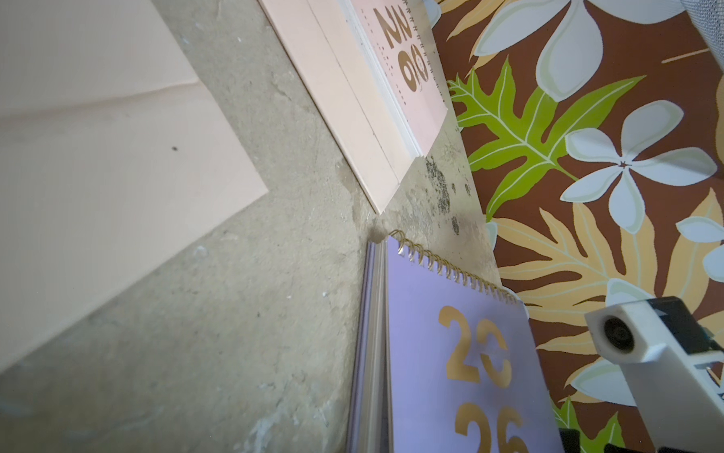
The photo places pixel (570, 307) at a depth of 35.8 centimetres.
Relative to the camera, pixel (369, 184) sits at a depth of 14.2 centimetres.
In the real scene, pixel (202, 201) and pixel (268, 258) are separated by 2.4 centimetres, point to point.
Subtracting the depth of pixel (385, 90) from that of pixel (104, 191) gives -12.9 centimetres.
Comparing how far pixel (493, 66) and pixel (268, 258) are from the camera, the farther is pixel (493, 66).
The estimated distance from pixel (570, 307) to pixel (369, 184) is 37.2 centimetres.
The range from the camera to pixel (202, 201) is 6.8 centimetres.
